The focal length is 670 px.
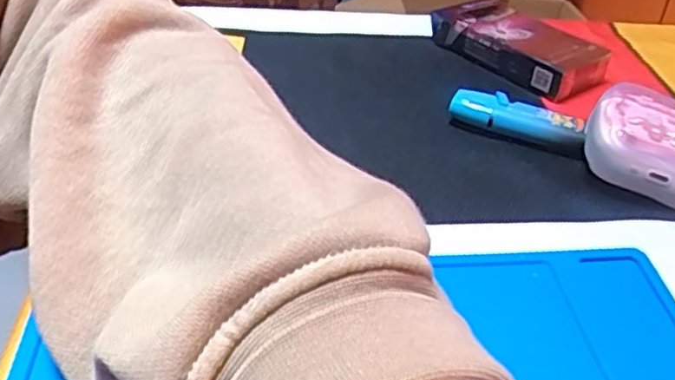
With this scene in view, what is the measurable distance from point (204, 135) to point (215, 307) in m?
0.077

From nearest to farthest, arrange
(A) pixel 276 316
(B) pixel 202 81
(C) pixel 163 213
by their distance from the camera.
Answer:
(A) pixel 276 316, (C) pixel 163 213, (B) pixel 202 81

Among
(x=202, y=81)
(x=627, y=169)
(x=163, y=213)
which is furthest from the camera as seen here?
(x=627, y=169)

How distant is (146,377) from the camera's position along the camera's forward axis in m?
0.153

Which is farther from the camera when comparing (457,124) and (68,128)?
(457,124)

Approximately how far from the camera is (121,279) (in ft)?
0.688

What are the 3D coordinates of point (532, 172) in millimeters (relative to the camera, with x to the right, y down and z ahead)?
(93, -8, 315)

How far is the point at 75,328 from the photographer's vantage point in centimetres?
19.4

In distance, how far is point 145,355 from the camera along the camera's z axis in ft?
0.505

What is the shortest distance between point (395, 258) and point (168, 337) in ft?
0.183

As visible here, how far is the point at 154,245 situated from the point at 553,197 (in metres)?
0.176

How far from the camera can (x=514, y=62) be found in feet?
1.270

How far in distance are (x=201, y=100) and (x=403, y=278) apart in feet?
0.347

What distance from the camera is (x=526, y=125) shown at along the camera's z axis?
1.094 ft

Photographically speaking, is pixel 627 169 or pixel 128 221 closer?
pixel 128 221

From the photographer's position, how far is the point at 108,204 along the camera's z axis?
0.221 meters

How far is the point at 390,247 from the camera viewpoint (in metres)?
0.164

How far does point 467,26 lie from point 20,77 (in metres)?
0.261

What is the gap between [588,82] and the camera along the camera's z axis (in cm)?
38.5

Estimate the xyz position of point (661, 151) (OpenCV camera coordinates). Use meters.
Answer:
(0.141, -0.017, 0.283)

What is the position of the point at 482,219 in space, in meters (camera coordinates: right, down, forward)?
(0.062, 0.013, 0.282)

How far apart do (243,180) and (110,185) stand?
0.055 metres

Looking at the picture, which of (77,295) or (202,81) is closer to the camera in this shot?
(77,295)
